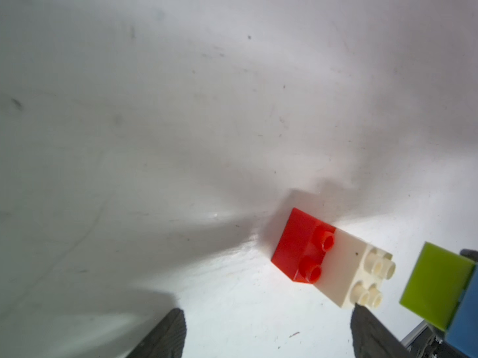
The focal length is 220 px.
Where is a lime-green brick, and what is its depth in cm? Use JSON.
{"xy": [442, 271], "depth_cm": 10.0}
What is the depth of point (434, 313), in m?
0.097
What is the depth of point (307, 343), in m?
0.165
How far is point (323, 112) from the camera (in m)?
0.113
